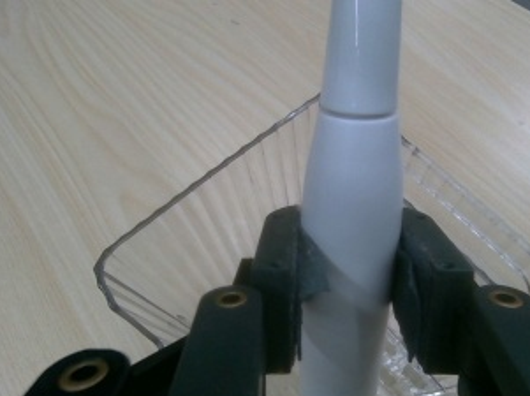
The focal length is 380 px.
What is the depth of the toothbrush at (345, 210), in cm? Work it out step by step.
Real size ≈ 2.3 cm
Opposite edges: (301, 210), (400, 211)
Size in the image = sqrt((400 - 301)^2 + (211 - 210)^2) = 99 px
Distance from the camera = focal length * real size / size in the image = 380 * 2.3 / 99 = 8.8 cm
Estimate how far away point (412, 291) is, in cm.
8.1
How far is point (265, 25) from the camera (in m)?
0.32
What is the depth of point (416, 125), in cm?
26.9
